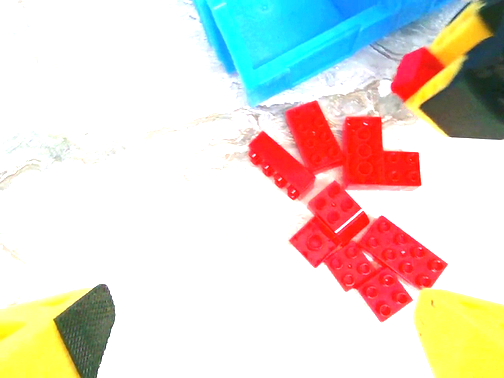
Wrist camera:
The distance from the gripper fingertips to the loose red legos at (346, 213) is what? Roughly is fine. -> roughly 19 cm
